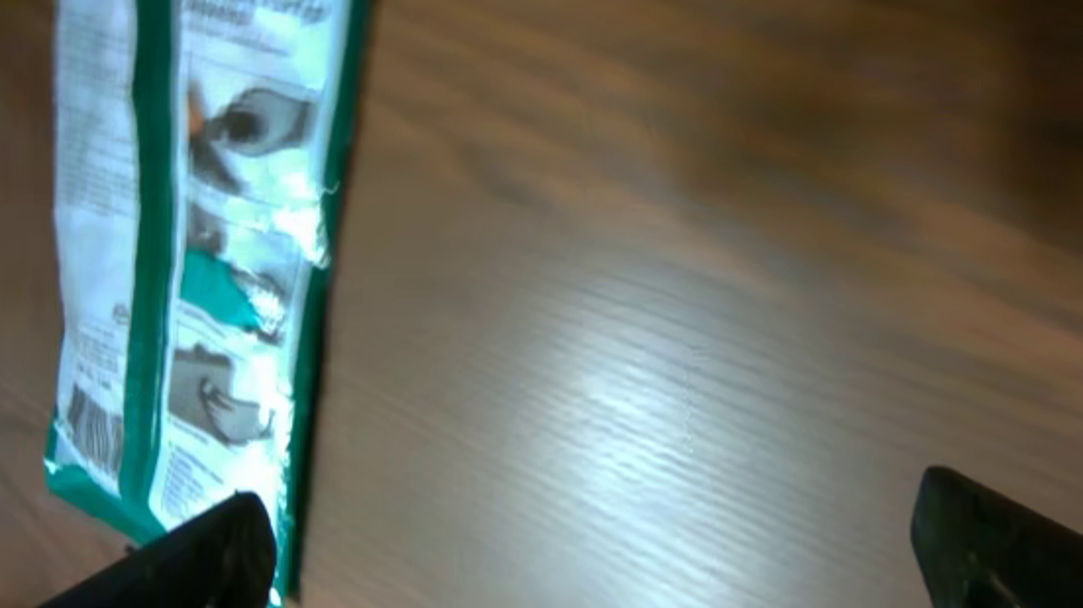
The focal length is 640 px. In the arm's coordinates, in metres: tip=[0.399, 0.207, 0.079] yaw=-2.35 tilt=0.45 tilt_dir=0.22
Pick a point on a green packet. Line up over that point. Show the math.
Green packet: at (210, 40)
Spot straight below the gripper: (696, 377)
Gap right in the image ≈ -0.151 m
Gap up in the image ≈ 0.094 m
Image right, in the arm's axes = (cos(yaw), sin(yaw)) = (cos(-2.35), sin(-2.35)) = (-0.703, -0.711)
Image up, in the arm's axes = (-sin(yaw), cos(yaw)) = (0.711, -0.703)
Move = gap right * image right + gap up * image up = -0.151 * (-0.703, -0.711) + 0.094 * (0.711, -0.703) = (0.173, 0.041) m
New position = tip + move = (0.399, 0.207) + (0.173, 0.041) = (0.572, 0.248) m
Distance to move = sqrt(0.173^2 + 0.041^2) = 0.178 m
Lined up before moving (within 0.02 m)? 0.178 >= 0.02, so no
